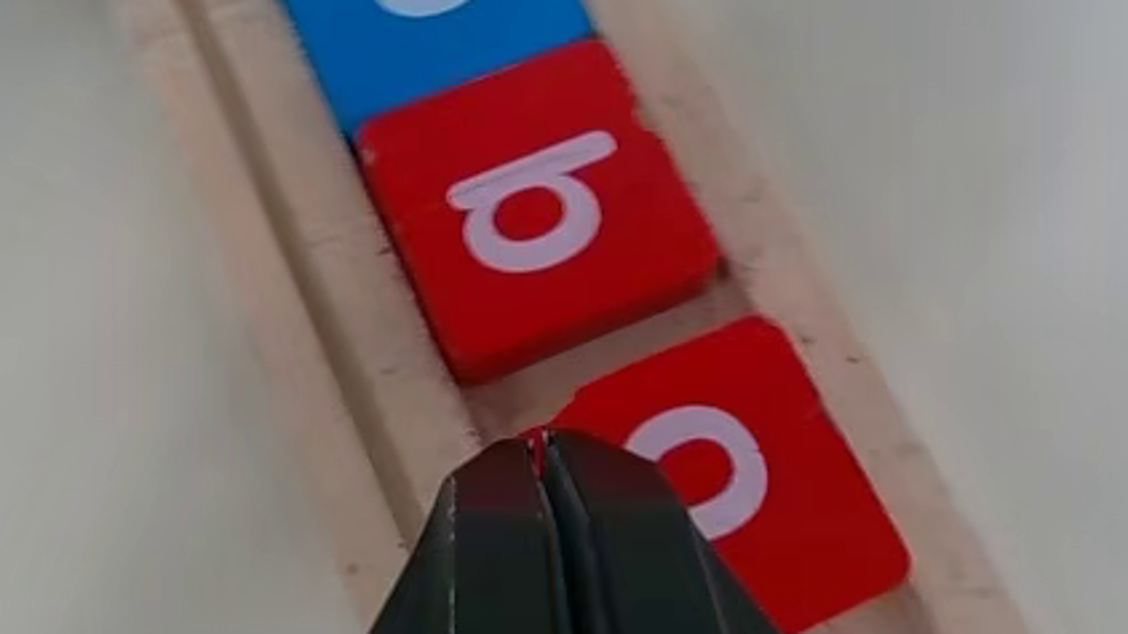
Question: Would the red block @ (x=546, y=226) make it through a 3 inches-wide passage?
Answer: Yes.

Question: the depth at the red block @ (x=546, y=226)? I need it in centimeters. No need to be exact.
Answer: Somewhere near 11 centimeters.

